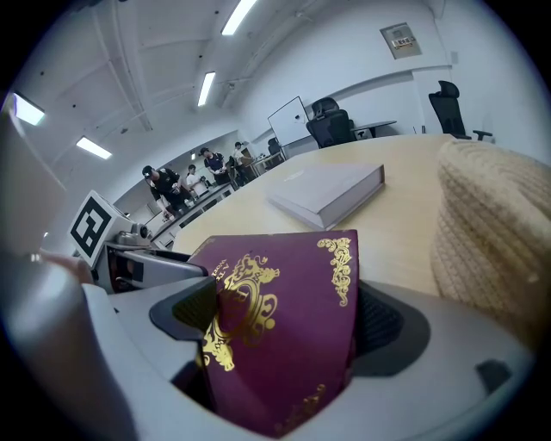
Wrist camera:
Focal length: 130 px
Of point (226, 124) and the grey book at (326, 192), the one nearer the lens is the grey book at (326, 192).
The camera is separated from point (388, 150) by 0.34 m.
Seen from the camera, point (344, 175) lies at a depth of 0.21 m.
